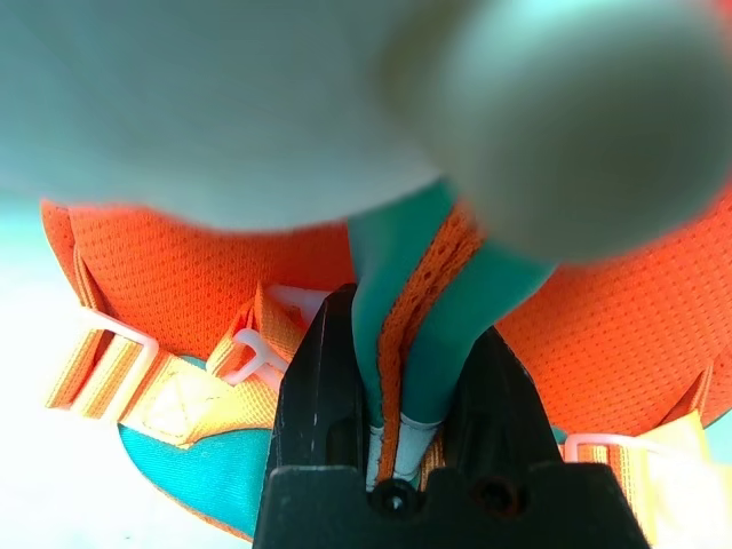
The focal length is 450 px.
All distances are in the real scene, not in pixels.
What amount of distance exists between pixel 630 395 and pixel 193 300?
126 millimetres

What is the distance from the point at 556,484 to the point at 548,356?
0.210 ft

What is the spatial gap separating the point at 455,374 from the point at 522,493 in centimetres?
2.5

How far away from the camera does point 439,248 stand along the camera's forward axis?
6.8 cm

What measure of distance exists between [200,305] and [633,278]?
11.5cm

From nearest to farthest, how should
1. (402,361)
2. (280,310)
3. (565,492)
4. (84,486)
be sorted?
(565,492), (402,361), (280,310), (84,486)

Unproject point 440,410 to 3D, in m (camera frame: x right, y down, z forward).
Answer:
(0.016, 0.027, 0.089)

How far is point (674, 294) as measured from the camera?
0.110 m

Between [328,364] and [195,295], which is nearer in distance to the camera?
[328,364]

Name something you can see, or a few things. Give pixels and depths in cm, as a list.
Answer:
- backpack [411, 286]: 7.2 cm

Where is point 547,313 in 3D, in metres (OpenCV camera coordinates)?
(0.049, 0.010, 0.116)

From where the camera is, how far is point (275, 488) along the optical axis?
0.201 feet

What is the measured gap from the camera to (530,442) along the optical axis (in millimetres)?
72

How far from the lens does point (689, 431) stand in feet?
0.415

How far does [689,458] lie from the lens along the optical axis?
0.126 m

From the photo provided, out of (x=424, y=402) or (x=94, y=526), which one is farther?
(x=94, y=526)

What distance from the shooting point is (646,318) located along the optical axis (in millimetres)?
113

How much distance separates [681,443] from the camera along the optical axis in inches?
4.98
